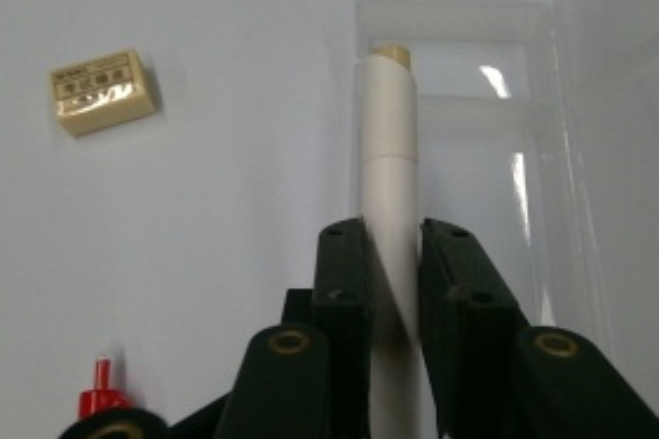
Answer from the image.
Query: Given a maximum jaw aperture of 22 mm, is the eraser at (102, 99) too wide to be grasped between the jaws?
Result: Yes.
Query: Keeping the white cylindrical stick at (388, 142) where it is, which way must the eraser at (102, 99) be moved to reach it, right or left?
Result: right
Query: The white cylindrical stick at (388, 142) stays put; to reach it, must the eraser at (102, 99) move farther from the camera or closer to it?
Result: closer
